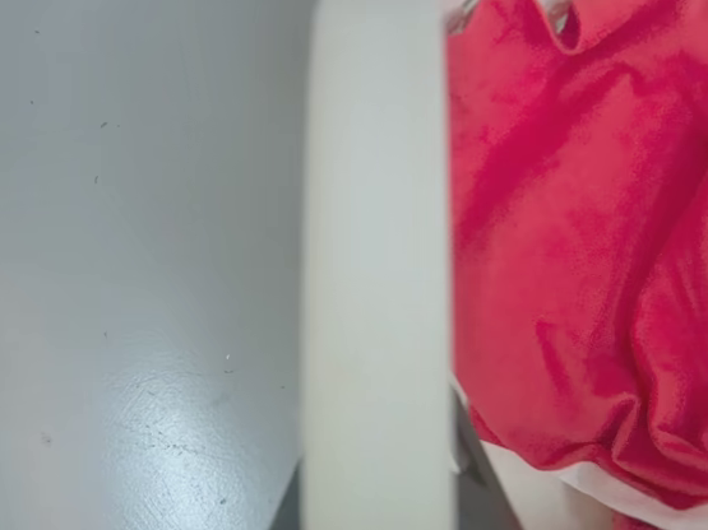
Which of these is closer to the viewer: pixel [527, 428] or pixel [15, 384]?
Pixel [527, 428].
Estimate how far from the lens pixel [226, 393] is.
37.6 cm.
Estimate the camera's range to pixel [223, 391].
37.6 cm.
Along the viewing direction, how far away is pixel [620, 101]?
19.5 cm.
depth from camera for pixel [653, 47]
18.9 cm.
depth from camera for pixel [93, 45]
35.8 cm.
